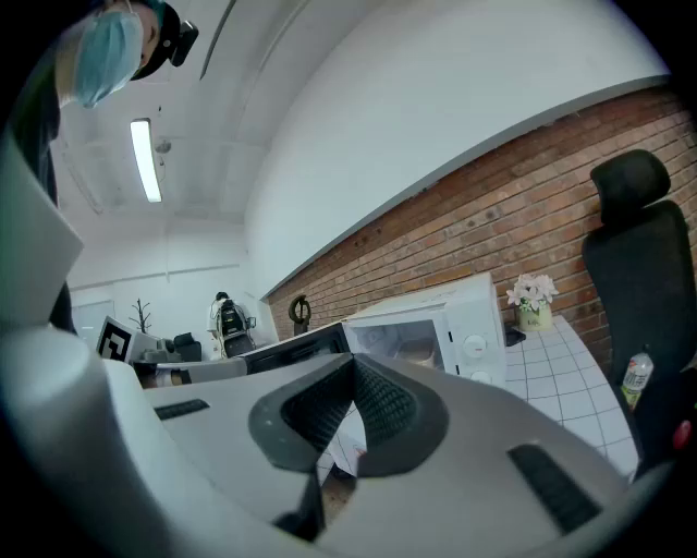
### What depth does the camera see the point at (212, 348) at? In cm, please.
roughly 214.6 cm

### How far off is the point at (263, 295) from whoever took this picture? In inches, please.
roughly 96.3 in

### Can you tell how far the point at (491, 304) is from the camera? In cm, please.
roughly 21.7 cm

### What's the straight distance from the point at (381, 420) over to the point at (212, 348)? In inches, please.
roughly 131.4 in

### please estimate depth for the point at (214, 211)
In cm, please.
roughly 250.4 cm

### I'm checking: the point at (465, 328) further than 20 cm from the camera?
yes

